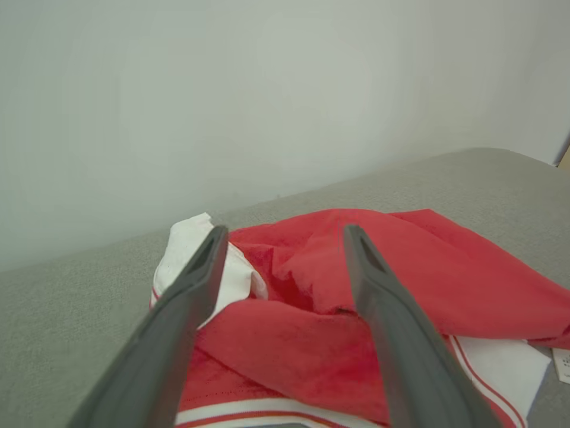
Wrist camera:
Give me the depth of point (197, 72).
39.0 cm

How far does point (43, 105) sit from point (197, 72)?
19.1 cm

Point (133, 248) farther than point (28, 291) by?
5.6 cm

